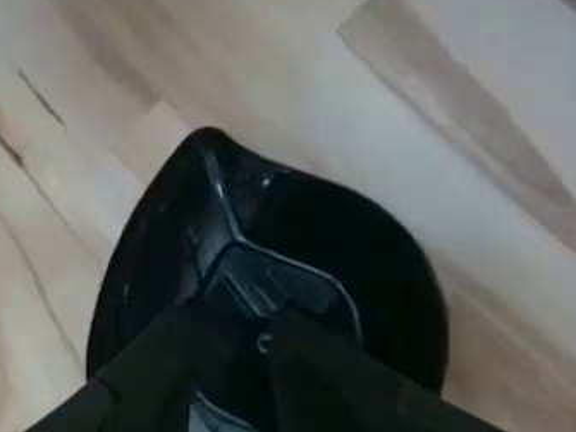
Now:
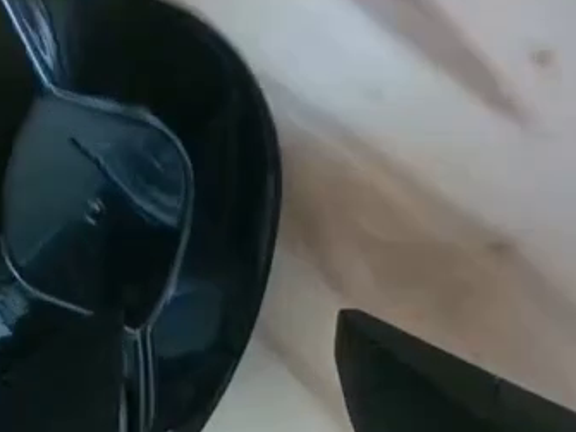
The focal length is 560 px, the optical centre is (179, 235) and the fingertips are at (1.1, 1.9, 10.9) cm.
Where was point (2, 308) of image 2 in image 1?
[205, 423]
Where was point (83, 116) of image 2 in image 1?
[267, 263]
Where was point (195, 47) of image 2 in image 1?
[375, 231]
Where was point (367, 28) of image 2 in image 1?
[520, 221]
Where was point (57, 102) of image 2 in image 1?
[247, 250]
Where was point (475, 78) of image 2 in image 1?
out of view
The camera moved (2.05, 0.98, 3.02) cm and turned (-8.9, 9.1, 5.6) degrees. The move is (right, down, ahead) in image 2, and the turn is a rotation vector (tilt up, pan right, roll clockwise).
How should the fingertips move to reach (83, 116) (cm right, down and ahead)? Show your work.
Match in image 1: (267, 263)
Lens distortion: small
Corrected for the turn = (267, 263) rotated by (8.9, -9.1, -5.6) degrees = (176, 172)
Parallax in x = 176 - 83 = 93 px
Pixels from centre = 176 - 179 = -3 px
Depth = (focal length · move right - pixels from centre · move ahead) / parallax = (560 · 2.05 - (-3) · 3.02) / 93 = (1148 - (-9.06)) / 93 = 1157.06 / 93 = 12.4 cm
Right of the camera = (x - centre x) · depth / focal length = (83 - 179) · 12.4 / 560 = -2.1 cm
Down from the camera = (y - centre y) · depth / focal length = (116 - 235) · 12.4 / 560 = -2.6 cm
From the fingertips = (right, down, depth) - fingertips = (-2.1, -2.6, 12.4) - (1.1, 1.9, 10.9) = (-3.2, -4.5, 1.5) cm
Between the fingers? no
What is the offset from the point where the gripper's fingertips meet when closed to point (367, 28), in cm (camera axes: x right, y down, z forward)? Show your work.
Match in image 1: (520, 221)
Lens distortion: small
Corrected for the turn = (520, 221) rotated by (8.9, -9.1, -5.6) degrees = (406, 110)
Parallax in y = 110 - 28 = 82 px
Pixels from centre = 110 - 235 = -125 px
Depth = (focal length · move down - pixels from centre · move ahead) / parallax = (560 · 0.98 - (-125) · 3.02) / 82 = (548.8 - (-377.5)) / 82 = 926.3 / 82 = 11.3 cm
Right of the camera = (x - centre x) · depth / focal length = (367 - 179) · 11.3 / 560 = 3.8 cm
Down from the camera = (y - centre y) · depth / focal length = (28 - 235) · 11.3 / 560 = -4.2 cm
From the fingertips = (right, down, depth) - fingertips = (3.8, -4.2, 11.3) - (1.1, 1.9, 10.9) = (2.7, -6.1, 0.4) cm
Between the fingers? no
